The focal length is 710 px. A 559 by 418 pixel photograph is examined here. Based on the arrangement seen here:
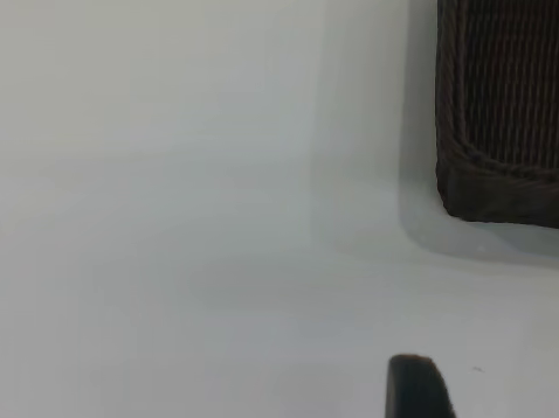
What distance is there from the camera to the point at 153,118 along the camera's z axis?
560 millimetres

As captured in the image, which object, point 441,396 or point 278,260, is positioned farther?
point 278,260

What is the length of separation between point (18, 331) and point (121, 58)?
0.766 ft

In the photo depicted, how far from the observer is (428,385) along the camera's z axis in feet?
0.363

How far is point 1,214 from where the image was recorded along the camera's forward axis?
523mm

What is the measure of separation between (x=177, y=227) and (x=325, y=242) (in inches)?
4.24

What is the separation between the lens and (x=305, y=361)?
47.0cm

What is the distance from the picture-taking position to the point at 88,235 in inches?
20.25

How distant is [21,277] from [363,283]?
23.7 centimetres

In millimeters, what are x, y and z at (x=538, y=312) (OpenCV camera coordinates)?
(176, 71, 485)

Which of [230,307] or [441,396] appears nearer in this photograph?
[441,396]

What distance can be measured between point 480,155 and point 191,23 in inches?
11.13

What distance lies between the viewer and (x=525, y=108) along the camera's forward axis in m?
0.555

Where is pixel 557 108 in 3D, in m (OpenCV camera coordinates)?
(0.213, -0.077, 0.555)

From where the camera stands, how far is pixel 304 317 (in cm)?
48.5

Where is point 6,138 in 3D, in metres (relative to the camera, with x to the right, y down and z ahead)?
(-0.207, -0.053, 0.553)

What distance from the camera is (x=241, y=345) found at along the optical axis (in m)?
0.476

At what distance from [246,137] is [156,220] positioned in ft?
0.314

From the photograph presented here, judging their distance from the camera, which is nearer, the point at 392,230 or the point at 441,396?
the point at 441,396

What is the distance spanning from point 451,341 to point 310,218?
131mm

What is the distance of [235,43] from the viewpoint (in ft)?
1.949
